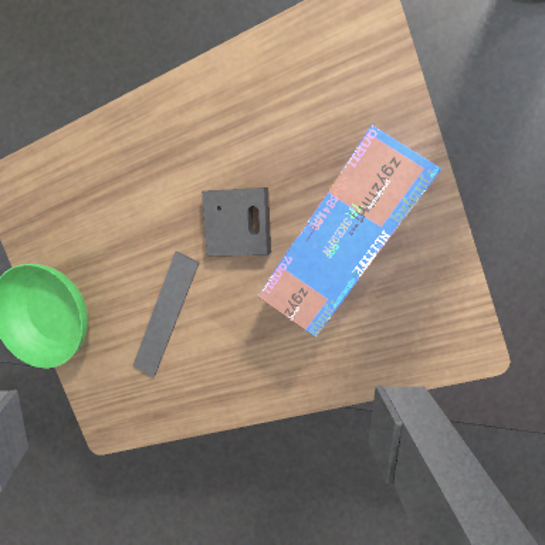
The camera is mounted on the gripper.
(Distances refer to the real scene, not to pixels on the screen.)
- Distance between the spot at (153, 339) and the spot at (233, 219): 6.6 in
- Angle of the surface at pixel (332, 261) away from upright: 90 degrees
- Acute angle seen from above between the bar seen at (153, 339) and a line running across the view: 66 degrees
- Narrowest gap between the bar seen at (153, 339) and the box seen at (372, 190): 3.2 in
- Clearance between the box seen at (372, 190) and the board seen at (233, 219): 0.7 in
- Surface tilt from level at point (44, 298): 0 degrees
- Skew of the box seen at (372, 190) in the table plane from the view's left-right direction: 57 degrees
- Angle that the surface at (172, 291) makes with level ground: 0 degrees
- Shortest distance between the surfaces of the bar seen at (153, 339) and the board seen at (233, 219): 0.7 in
